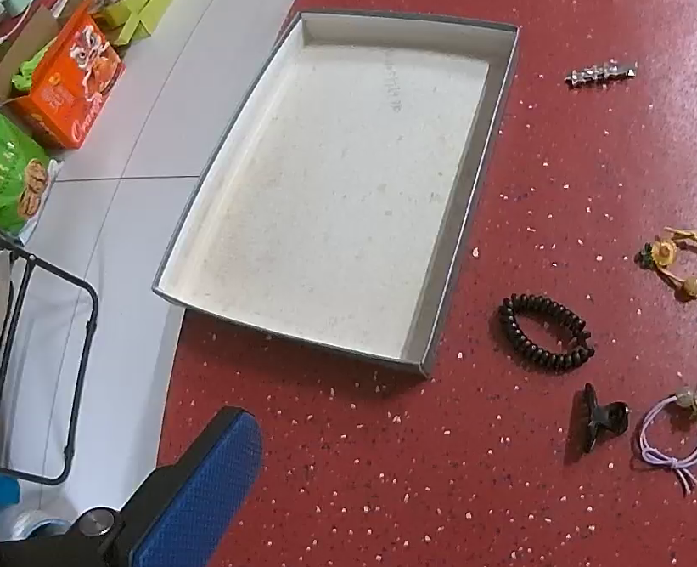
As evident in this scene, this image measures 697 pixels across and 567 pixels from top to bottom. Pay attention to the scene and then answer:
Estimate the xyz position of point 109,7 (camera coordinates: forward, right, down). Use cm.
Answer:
(139.2, -82.4, -84.1)

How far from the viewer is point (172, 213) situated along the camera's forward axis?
3.896 feet

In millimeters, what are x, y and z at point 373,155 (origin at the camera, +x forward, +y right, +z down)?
(399, 18, -98)

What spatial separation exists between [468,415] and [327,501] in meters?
0.11

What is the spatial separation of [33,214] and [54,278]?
0.751ft

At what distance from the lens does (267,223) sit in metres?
0.40

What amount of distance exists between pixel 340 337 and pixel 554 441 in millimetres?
154

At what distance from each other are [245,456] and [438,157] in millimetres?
316

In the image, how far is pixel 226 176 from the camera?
42.6 centimetres

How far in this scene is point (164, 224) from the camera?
1181 mm

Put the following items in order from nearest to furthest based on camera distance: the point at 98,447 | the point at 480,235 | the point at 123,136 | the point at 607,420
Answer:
1. the point at 607,420
2. the point at 480,235
3. the point at 98,447
4. the point at 123,136

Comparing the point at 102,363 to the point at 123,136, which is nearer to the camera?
the point at 102,363

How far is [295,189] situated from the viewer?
0.41m

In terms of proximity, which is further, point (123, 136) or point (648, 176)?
point (123, 136)

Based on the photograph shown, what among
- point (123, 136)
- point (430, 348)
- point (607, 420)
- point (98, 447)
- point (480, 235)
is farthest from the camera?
point (123, 136)

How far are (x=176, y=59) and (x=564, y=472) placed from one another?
1.54 m

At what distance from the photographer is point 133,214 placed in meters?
1.22

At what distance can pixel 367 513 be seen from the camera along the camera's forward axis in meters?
0.31

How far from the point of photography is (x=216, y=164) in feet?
1.35

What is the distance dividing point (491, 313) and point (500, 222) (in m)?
0.07

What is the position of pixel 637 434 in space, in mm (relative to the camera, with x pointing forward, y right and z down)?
(276, 172, 96)

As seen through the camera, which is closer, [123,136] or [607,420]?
[607,420]

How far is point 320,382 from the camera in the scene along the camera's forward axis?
347mm
